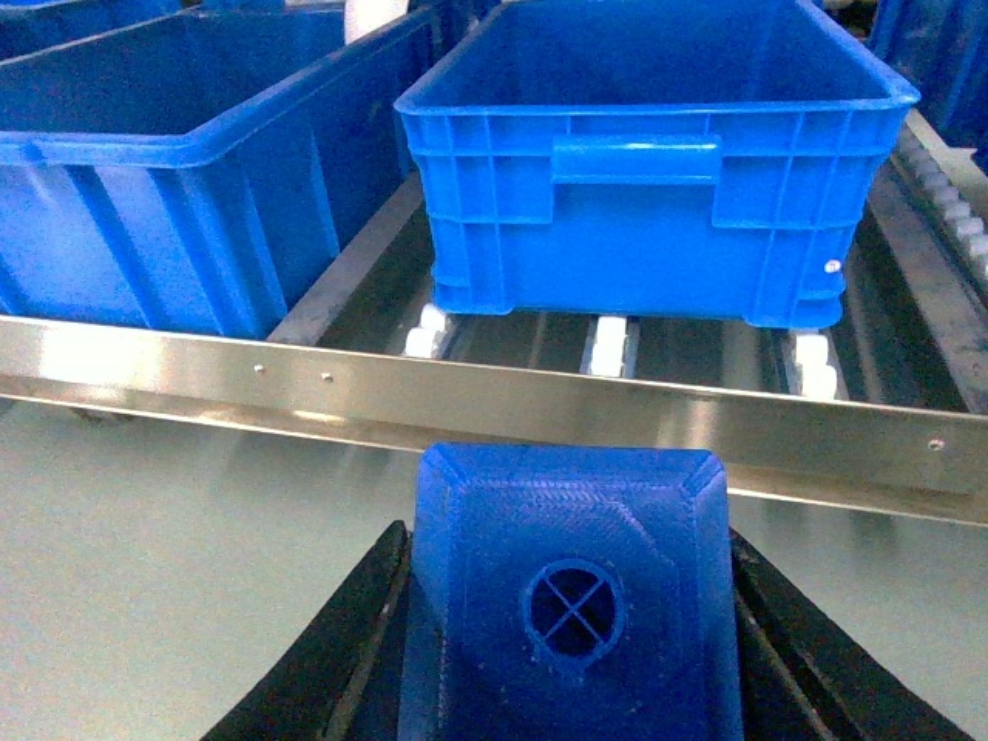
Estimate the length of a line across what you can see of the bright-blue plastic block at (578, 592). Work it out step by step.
True size ≈ 4.1 cm
Opposite edges: (411, 592), (730, 592)
Size in pixels = 730 - 411 = 319 px
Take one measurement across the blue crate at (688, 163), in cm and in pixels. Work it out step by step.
True size ≈ 28.9 cm
Opposite edges: (419, 163), (879, 163)
Size in pixels = 879 - 419 = 460 px
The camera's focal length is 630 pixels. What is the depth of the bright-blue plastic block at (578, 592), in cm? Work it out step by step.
Distance from the camera = focal length * true size / size in pixels = 630 * 4.1 / 319 = 8.1 cm
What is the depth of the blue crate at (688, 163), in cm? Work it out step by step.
Distance from the camera = focal length * true size / size in pixels = 630 * 28.9 / 460 = 39.6 cm
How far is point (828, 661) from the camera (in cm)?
6.6
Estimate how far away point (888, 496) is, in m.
0.434
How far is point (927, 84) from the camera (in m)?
0.802
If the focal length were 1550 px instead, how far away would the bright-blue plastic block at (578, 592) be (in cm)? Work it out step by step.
Distance from the camera = focal length * true size / size in pixels = 1550 * 4.1 / 319 = 19.9 cm
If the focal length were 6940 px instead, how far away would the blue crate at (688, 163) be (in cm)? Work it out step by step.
Distance from the camera = focal length * true size / size in pixels = 6940 * 28.9 / 460 = 436.0 cm
